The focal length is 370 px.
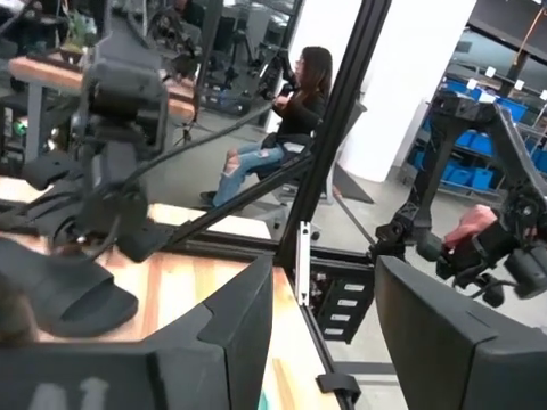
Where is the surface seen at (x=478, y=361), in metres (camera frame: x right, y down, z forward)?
(0.032, 0.024, 0.055)

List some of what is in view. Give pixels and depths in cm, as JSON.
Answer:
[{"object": "dark slide-shaped form", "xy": [47, 290], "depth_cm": 45.4}]

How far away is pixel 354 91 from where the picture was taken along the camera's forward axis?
2.025 feet

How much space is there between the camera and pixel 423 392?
0.07 metres

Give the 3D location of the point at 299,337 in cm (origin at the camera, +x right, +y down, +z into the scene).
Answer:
(4.1, 21.1, 58.2)

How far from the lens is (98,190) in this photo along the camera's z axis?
13.66 inches

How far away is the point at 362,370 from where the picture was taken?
1.89m

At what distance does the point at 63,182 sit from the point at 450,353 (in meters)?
0.49

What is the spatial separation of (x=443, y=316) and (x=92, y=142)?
0.38 metres

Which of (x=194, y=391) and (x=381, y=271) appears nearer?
(x=194, y=391)

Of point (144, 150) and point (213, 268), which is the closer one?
point (144, 150)

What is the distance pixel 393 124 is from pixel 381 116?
0.19 meters

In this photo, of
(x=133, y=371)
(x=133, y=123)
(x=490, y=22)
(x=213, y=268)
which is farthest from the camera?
(x=490, y=22)

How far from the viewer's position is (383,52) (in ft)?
13.85

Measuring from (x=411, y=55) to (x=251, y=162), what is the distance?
300.9 centimetres

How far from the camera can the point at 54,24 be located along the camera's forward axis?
3505mm

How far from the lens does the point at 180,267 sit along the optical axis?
0.66 metres

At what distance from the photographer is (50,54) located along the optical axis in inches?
75.98
